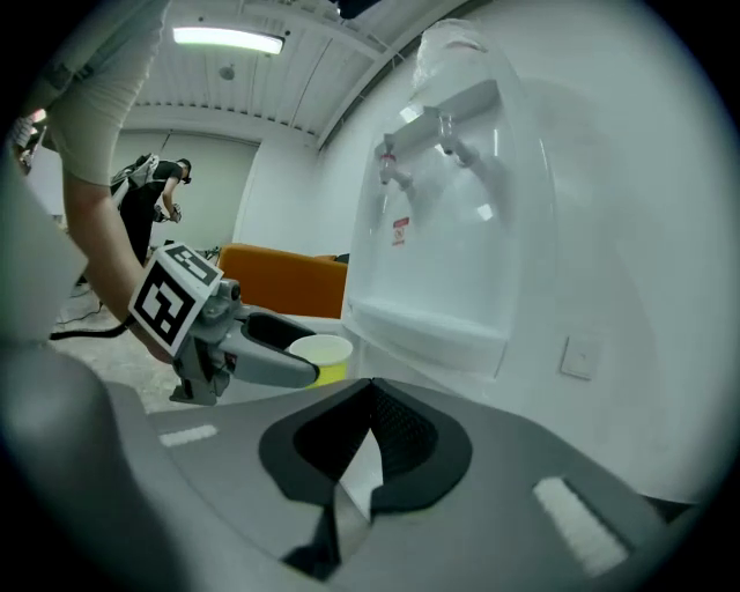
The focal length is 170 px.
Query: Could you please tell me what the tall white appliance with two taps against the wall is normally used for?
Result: Dispensing drinking water
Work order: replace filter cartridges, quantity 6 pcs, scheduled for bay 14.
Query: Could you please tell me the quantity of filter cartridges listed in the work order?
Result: 6 pcs
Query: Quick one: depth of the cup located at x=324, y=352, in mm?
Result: 186 mm.
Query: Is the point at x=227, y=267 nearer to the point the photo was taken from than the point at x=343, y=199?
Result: Yep.
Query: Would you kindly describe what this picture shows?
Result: A fisheye view from a gripper shows a second gripper with a black-and-white marker cube holding a yellow cup beside a white water dispenser, with an orange piece of furniture and a person in dark clothes in the background.
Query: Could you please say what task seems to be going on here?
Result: Someone seems to be using hand-held grippers to hold a cup near a water dispenser, perhaps to fill it.
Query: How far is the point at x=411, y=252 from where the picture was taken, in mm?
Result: 242 mm.
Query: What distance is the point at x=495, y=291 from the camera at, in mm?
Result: 146 mm.
